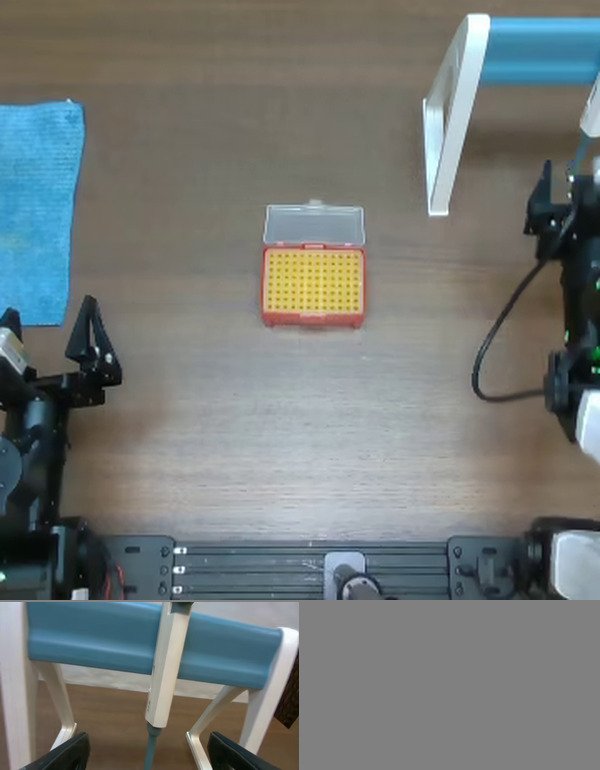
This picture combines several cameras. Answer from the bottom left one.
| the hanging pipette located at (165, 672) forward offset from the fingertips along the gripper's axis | 54 millimeters |
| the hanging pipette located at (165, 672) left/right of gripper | right |
